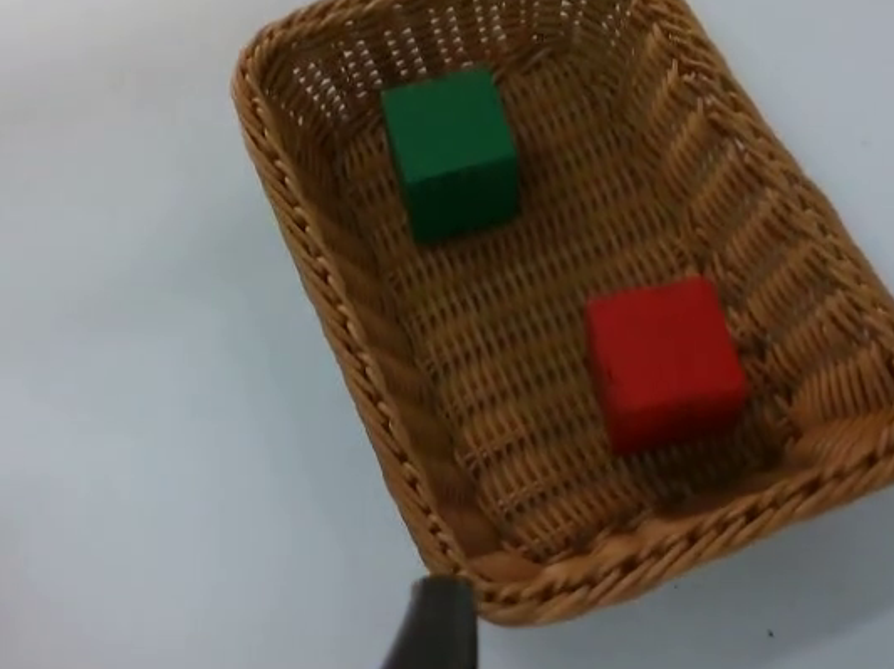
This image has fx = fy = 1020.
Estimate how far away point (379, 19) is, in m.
0.464
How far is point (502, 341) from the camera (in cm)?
44.7
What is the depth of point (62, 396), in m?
0.466
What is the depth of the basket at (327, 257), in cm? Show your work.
True size ≈ 19.5 cm
Opposite edges: (338, 360), (794, 159)
Size in the image = sqrt((794 - 338)^2 + (360 - 159)^2) = 498 px
Depth = focal length * true size / size in the image = 1020 * 19.5 / 498 = 39.9 cm
